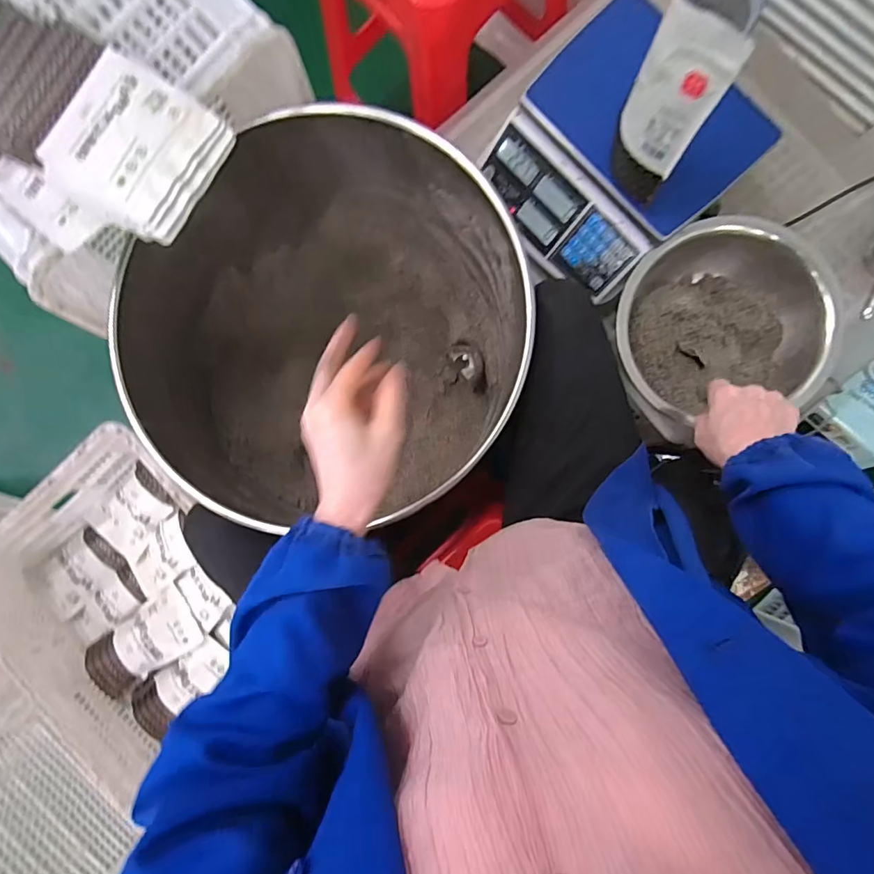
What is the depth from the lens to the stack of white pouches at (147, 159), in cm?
49.8
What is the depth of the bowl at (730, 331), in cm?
64.4
